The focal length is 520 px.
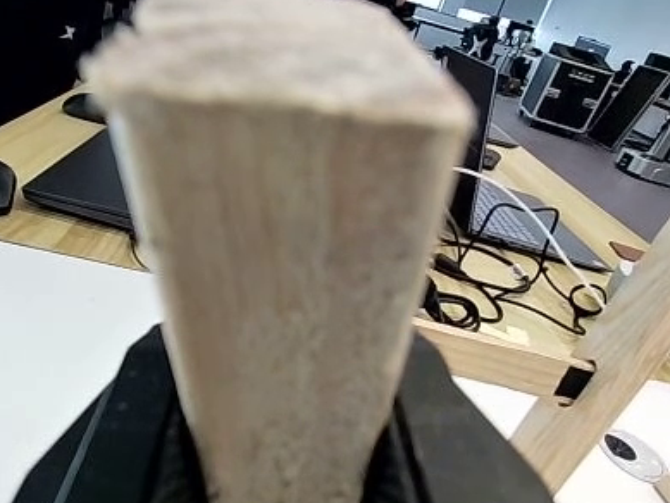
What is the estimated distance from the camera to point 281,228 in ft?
0.166

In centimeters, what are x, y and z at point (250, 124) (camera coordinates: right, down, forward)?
(-0.7, -1.1, 4.6)

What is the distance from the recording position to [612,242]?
1075mm

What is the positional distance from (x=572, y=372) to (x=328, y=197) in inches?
10.59

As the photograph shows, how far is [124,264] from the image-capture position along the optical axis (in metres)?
0.505

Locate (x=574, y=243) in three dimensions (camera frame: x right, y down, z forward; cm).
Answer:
(42.1, -1.0, 98.0)

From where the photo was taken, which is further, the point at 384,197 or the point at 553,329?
the point at 553,329

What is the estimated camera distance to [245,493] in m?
0.065

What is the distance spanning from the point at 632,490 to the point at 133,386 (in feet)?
1.583

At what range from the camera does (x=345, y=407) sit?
2.33 inches

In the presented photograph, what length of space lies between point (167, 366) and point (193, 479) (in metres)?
0.016

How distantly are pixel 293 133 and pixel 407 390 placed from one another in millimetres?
36

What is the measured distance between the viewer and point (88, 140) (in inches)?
28.26

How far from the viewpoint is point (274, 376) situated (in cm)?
5.7

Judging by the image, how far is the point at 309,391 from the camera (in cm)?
5.8

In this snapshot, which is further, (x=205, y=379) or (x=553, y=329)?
(x=553, y=329)

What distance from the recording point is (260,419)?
59 mm

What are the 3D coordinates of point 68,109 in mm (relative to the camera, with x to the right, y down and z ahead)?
(-437, -231, 848)

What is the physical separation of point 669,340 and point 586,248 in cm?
77.8
